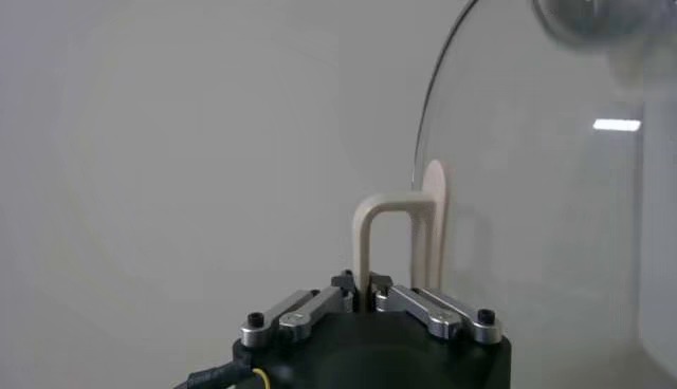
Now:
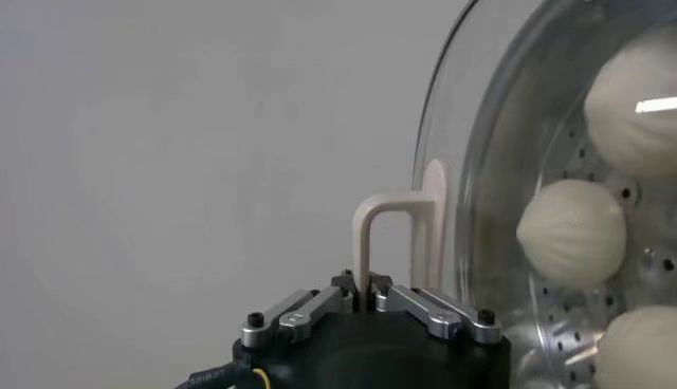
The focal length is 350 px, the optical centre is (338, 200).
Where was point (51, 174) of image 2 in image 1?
[128, 44]
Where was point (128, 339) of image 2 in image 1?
[223, 180]
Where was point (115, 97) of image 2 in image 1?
out of view
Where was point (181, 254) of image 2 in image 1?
[252, 89]
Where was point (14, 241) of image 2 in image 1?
[114, 113]
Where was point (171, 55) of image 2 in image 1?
out of view
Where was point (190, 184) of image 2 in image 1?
[247, 19]
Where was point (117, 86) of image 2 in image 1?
out of view
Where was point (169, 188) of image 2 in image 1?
[229, 28]
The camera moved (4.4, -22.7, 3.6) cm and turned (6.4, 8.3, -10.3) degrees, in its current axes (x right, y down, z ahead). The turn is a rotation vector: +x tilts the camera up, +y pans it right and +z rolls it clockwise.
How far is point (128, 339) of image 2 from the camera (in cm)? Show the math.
Same point in image 1: (223, 180)
Lens distortion: small
With the camera's turn undone = (223, 180) rotated by (-6.4, -8.3, 10.3) degrees = (167, 193)
Disparity in y = 193 - 339 = -146 px
Pixels from centre = 193 - 200 = -7 px
Depth = (focal length * move down - pixels from centre * move ahead) / disparity = (350 * (-22.7) - (-7) * 3.6) / (-146) = (-7945 - (-25.2)) / (-146) = -7919.8 / (-146) = 54.2 cm
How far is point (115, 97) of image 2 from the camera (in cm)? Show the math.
Same point in image 1: out of view, so can't triangulate
Depth ≈ 50.5 cm
